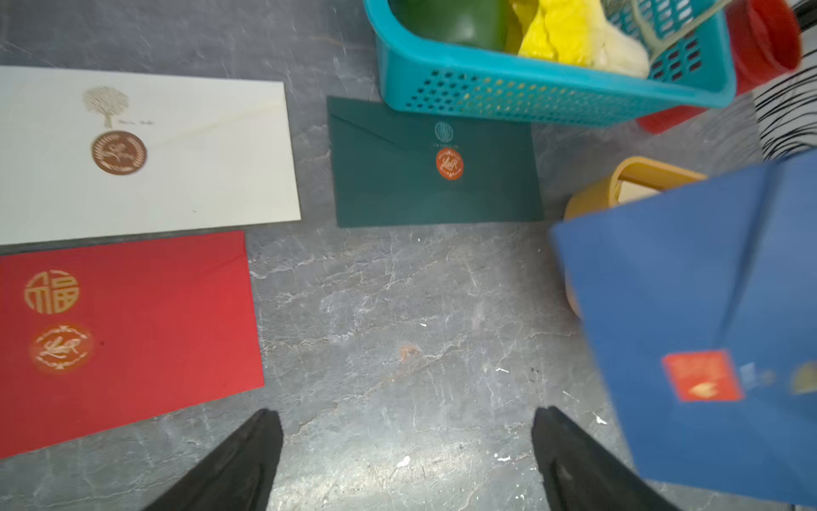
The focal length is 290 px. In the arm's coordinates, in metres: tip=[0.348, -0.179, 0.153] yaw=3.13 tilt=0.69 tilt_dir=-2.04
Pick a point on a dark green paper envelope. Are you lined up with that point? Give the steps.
Dark green paper envelope: at (392, 188)
Spot straight below the gripper: (343, 350)
Error right in the image ≈ 0.039 m
Error up in the image ≈ 0.130 m
Image right, in the arm's axes = (cos(yaw), sin(yaw)) = (cos(3.13), sin(3.13)) = (-1.000, 0.012)
Image up, in the arm's axes = (-sin(yaw), cos(yaw)) = (-0.012, -1.000)
Move = error right * image right + error up * image up = 0.039 * (-1.000, 0.012) + 0.130 * (-0.012, -1.000) = (-0.041, -0.130) m
Goal = tip + move = (0.348, -0.179) + (-0.041, -0.130) = (0.307, -0.309) m
Length of the move = sqrt((-0.041)^2 + (-0.130)^2) = 0.136 m
Lined up (within 0.02 m)? 0.136 >= 0.02, so no
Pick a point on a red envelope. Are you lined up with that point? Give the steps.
Red envelope: at (129, 337)
Spot straight below the gripper: (343, 350)
Error right in the image ≈ -0.139 m
Error up in the image ≈ 0.014 m
Image right, in the arm's axes = (cos(yaw), sin(yaw)) = (cos(3.13), sin(3.13)) = (-1.000, 0.012)
Image up, in the arm's axes = (-sin(yaw), cos(yaw)) = (-0.012, -1.000)
Move = error right * image right + error up * image up = -0.139 * (-1.000, 0.012) + 0.014 * (-0.012, -1.000) = (0.139, -0.016) m
Goal = tip + move = (0.348, -0.179) + (0.139, -0.016) = (0.487, -0.195) m
Length of the move = sqrt(0.139^2 + (-0.016)^2) = 0.140 m
Lined up (within 0.02 m)? 0.140 >= 0.02, so no
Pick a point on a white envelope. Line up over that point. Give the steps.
White envelope: at (205, 146)
Spot straight below the gripper: (343, 350)
Error right in the image ≈ -0.107 m
Error up in the image ≈ 0.145 m
Image right, in the arm's axes = (cos(yaw), sin(yaw)) = (cos(3.13), sin(3.13)) = (-1.000, 0.012)
Image up, in the arm's axes = (-sin(yaw), cos(yaw)) = (-0.012, -1.000)
Move = error right * image right + error up * image up = -0.107 * (-1.000, 0.012) + 0.145 * (-0.012, -1.000) = (0.105, -0.146) m
Goal = tip + move = (0.348, -0.179) + (0.105, -0.146) = (0.453, -0.325) m
Length of the move = sqrt(0.105^2 + (-0.146)^2) = 0.180 m
Lined up before the move (within 0.02 m)? 0.180 >= 0.02, so no
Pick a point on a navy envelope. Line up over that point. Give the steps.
Navy envelope: at (690, 268)
Spot straight below the gripper: (343, 350)
Error right in the image ≈ 0.180 m
Error up in the image ≈ 0.054 m
Image right, in the arm's axes = (cos(yaw), sin(yaw)) = (cos(3.13), sin(3.13)) = (-1.000, 0.012)
Image up, in the arm's axes = (-sin(yaw), cos(yaw)) = (-0.012, -1.000)
Move = error right * image right + error up * image up = 0.180 * (-1.000, 0.012) + 0.054 * (-0.012, -1.000) = (-0.181, -0.052) m
Goal = tip + move = (0.348, -0.179) + (-0.181, -0.052) = (0.167, -0.231) m
Length of the move = sqrt((-0.181)^2 + (-0.052)^2) = 0.188 m
Lined up before the move (within 0.02 m)? 0.188 >= 0.02, so no
